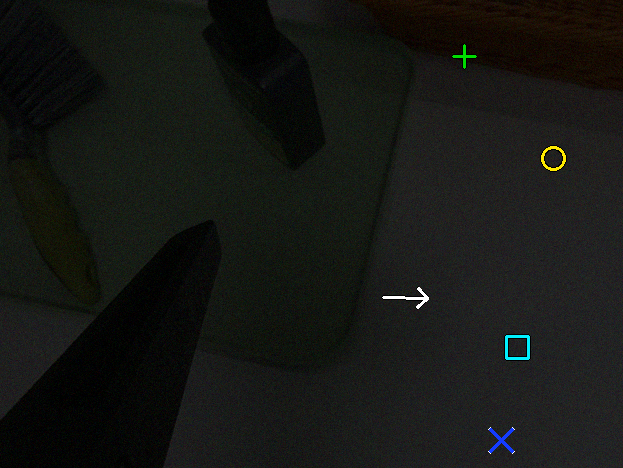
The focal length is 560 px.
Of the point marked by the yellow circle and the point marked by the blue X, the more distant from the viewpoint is the point marked by the yellow circle.
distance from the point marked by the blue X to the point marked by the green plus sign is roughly 0.290 metres
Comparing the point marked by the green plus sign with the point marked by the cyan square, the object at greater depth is the point marked by the green plus sign.
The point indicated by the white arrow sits 0.373 metres from the camera.
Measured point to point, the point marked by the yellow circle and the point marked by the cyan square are 0.147 metres apart.
